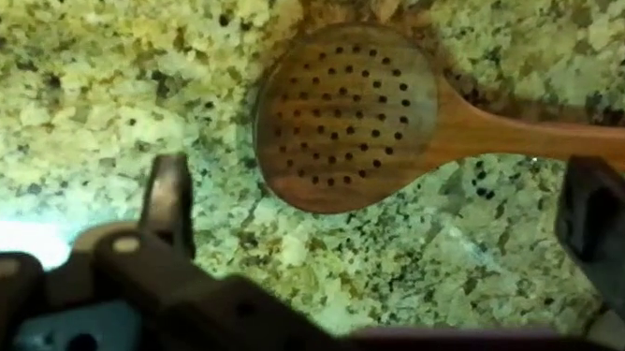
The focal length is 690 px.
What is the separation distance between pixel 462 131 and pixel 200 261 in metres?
0.126

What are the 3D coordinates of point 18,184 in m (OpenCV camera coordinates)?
(-0.116, 0.004, 0.261)

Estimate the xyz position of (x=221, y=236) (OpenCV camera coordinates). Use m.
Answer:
(-0.040, 0.026, 0.300)

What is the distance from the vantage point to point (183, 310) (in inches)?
3.69

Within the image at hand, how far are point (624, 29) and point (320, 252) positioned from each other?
17.1 cm

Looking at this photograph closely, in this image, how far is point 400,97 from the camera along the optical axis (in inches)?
10.98

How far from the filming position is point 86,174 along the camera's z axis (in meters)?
0.269

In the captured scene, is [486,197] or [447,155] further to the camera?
[486,197]

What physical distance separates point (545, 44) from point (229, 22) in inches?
5.65

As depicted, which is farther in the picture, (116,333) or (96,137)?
(96,137)

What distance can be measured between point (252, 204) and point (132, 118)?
0.216 feet

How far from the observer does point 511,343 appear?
0.098 metres

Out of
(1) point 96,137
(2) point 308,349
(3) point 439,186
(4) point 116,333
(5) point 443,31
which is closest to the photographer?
(2) point 308,349

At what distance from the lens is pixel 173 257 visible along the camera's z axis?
11.0cm

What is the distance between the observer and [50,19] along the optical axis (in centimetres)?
23.9

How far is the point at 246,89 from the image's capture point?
0.902ft

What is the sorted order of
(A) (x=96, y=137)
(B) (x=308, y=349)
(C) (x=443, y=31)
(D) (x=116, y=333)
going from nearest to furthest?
(B) (x=308, y=349) < (D) (x=116, y=333) < (A) (x=96, y=137) < (C) (x=443, y=31)

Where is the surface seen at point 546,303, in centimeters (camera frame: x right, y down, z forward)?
(12.2, 6.7, 37.9)

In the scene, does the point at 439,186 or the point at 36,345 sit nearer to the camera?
the point at 36,345

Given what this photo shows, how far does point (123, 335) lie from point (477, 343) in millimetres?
54

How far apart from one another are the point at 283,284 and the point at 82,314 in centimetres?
22.1

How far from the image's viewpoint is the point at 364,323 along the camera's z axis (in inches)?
13.86

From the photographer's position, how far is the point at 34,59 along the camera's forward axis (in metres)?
0.244
